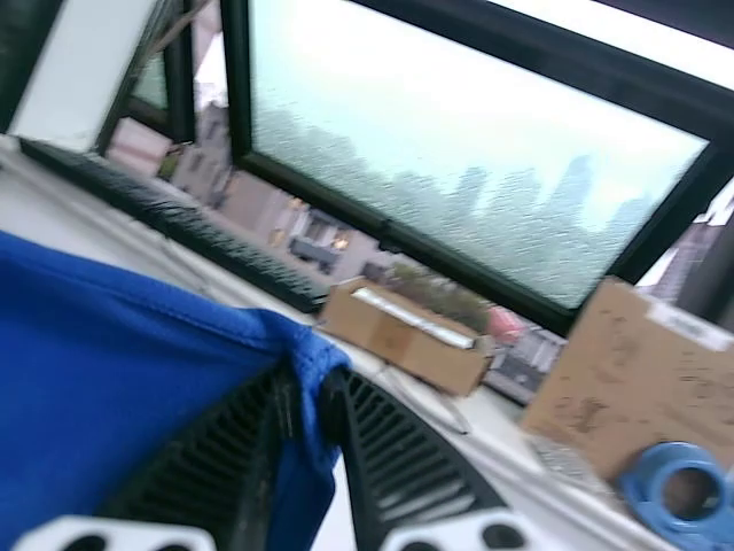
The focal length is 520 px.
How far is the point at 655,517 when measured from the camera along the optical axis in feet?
1.52

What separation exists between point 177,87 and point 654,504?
105.8 cm

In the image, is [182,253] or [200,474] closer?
[200,474]

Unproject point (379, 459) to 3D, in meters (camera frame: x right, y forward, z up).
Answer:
(0.001, 0.093, -0.033)

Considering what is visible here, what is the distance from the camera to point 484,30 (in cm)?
69.2

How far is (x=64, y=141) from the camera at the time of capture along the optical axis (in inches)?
35.32

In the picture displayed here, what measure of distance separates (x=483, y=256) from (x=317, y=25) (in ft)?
1.59

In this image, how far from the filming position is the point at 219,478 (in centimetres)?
8.8

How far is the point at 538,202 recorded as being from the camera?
0.75 metres

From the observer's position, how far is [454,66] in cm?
75.1

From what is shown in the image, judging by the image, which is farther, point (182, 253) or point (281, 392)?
point (182, 253)

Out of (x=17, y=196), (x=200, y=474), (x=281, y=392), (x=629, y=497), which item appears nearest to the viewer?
(x=200, y=474)

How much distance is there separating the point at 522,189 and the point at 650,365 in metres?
0.34

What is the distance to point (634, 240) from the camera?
69.1cm

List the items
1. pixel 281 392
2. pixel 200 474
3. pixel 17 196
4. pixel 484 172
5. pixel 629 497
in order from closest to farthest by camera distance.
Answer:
pixel 200 474 < pixel 281 392 < pixel 629 497 < pixel 17 196 < pixel 484 172

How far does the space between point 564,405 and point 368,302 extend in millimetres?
229

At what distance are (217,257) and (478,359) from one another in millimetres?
349

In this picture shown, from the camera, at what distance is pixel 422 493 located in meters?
0.09

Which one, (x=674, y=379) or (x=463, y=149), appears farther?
(x=463, y=149)

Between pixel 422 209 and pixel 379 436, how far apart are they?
0.79m

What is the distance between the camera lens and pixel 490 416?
21.88 inches

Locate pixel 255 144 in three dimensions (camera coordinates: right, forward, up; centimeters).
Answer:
(-23.7, 102.4, 25.9)

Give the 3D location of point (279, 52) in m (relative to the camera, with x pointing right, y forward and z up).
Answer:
(-0.176, 0.955, 0.410)
